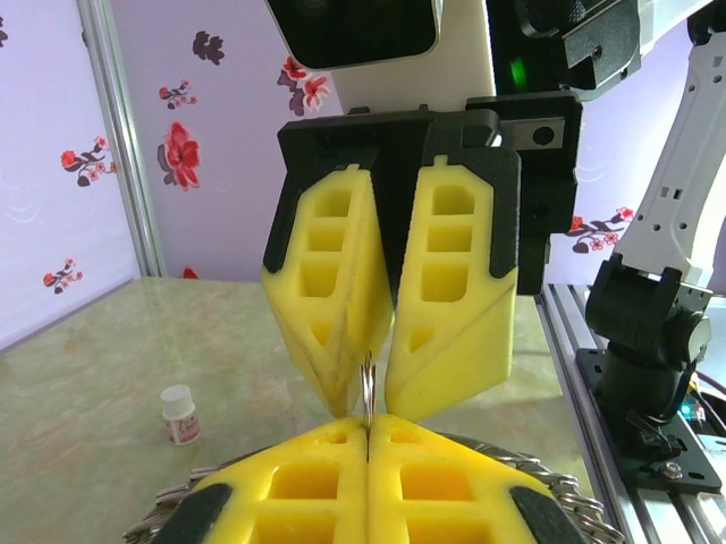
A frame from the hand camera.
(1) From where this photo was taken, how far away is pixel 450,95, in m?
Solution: Roughly 0.146 meters from the viewpoint.
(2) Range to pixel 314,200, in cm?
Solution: It's 12.3 centimeters away.
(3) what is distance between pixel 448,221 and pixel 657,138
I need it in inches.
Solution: I'd say 26.5 inches.
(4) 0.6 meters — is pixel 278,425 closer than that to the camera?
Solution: yes
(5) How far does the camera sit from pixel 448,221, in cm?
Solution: About 10.8 centimeters.
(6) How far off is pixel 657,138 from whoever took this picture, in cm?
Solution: I'd estimate 62.4 centimeters.
